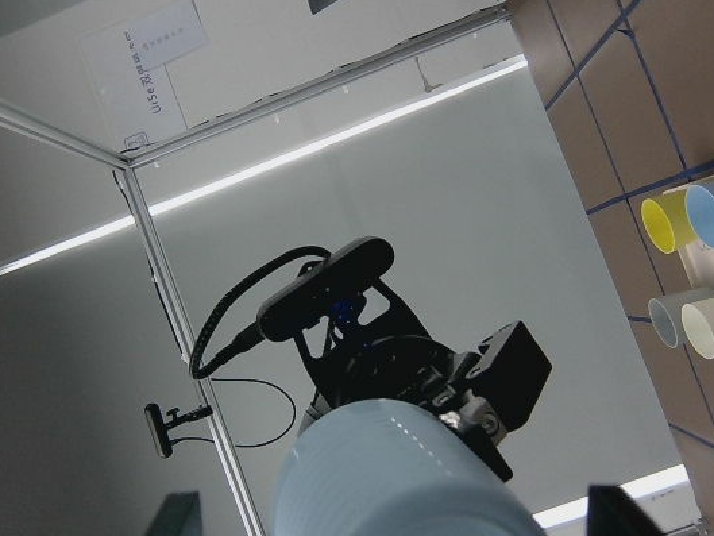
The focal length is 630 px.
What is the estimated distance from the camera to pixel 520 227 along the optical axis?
2.498 m

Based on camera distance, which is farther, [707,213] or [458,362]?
[707,213]

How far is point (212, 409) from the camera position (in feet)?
4.530

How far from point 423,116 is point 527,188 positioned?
19.73 inches

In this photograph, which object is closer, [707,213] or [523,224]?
[707,213]

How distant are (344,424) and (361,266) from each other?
0.175 meters

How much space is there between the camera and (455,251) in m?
2.515

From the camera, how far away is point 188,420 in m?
1.395

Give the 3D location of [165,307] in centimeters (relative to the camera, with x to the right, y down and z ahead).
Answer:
(-42.6, 8.7, 138.7)

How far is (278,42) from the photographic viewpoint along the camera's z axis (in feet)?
8.730

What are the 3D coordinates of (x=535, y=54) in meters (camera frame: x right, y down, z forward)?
(0.364, -0.437, 1.298)

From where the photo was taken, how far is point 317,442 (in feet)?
0.625

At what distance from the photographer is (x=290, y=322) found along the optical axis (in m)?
0.353

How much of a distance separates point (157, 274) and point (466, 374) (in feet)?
4.032

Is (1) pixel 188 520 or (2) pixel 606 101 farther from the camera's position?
(2) pixel 606 101

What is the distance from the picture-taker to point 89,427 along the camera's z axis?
102.87 inches

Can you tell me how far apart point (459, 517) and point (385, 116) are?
8.159 feet

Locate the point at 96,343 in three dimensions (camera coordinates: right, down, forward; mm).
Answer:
(-1098, 319, 2620)

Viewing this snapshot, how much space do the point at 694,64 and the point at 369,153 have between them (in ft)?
6.000

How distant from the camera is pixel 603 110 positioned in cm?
107.1

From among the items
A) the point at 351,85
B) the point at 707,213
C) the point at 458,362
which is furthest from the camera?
the point at 351,85

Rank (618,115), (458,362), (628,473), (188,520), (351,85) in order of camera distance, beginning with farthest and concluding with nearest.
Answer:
(628,473)
(351,85)
(618,115)
(458,362)
(188,520)

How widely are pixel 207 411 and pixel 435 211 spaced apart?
1.426 m
